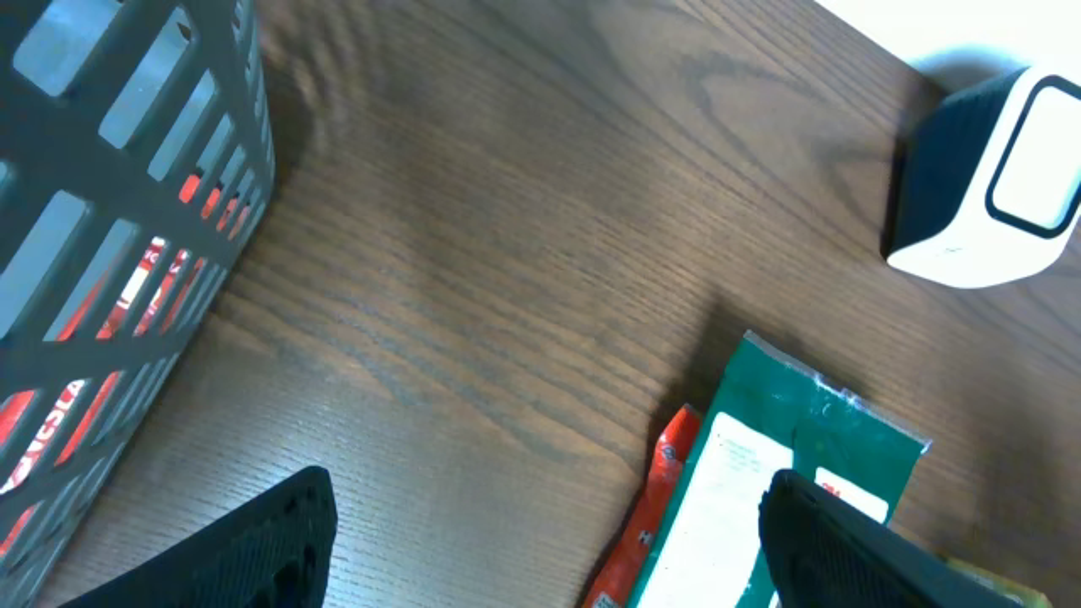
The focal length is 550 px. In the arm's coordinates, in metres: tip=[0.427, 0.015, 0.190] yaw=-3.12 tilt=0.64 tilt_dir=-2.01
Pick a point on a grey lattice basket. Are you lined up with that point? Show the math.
Grey lattice basket: at (137, 149)
Going straight down, the gripper lands at: (420, 407)
Gap right in the image ≈ -0.070 m
Gap up in the image ≈ 0.061 m
Image right, in the arm's axes = (cos(yaw), sin(yaw)) = (cos(-3.12), sin(-3.12)) = (-1.000, -0.022)
Image up, in the arm's axes = (-sin(yaw), cos(yaw)) = (0.022, -1.000)
Move = gap right * image right + gap up * image up = -0.070 * (-1.000, -0.022) + 0.061 * (0.022, -1.000) = (0.071, -0.059) m
New position = tip + move = (0.427, 0.015) + (0.071, -0.059) = (0.498, -0.044) m
Distance to move = sqrt(0.071^2 + (-0.059)^2) = 0.092 m
Lined up (within 0.02 m)? 0.092 >= 0.02, so no
